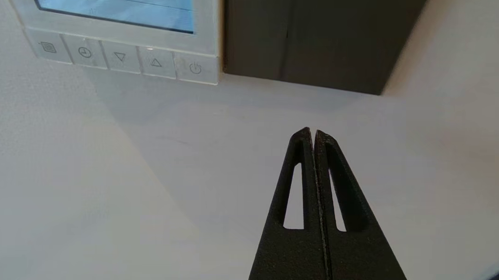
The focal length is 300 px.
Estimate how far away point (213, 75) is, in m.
0.14
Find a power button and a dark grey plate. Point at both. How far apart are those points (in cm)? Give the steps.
Power button: at (196, 68), depth ~ 14.1 cm
Dark grey plate: at (315, 29), depth ~ 13.3 cm
Offset across the image ~ 5.7 cm
Depth offset = 14.1 - 13.3 = 0.8 cm
Total distance = sqrt(offset across the image**2 + depth offset**2) = sqrt(5.7**2 + 0.8**2) = 5.8 cm
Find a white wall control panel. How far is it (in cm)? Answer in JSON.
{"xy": [122, 24], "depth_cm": 12.7}
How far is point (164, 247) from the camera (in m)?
0.30
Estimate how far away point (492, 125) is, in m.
0.19
